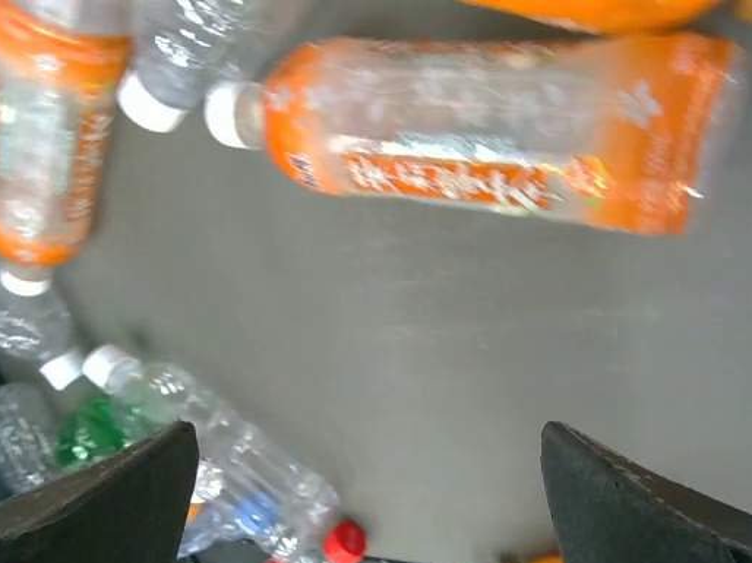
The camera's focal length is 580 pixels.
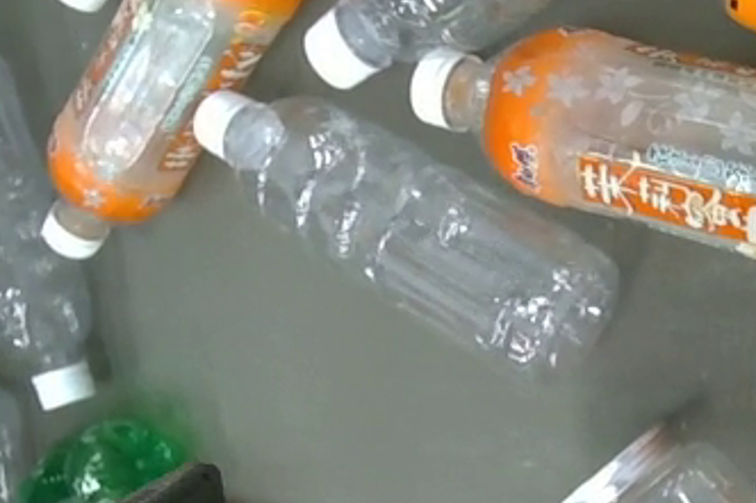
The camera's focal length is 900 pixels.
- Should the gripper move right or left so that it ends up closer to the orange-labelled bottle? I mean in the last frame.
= left
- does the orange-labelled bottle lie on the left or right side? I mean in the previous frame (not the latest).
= left
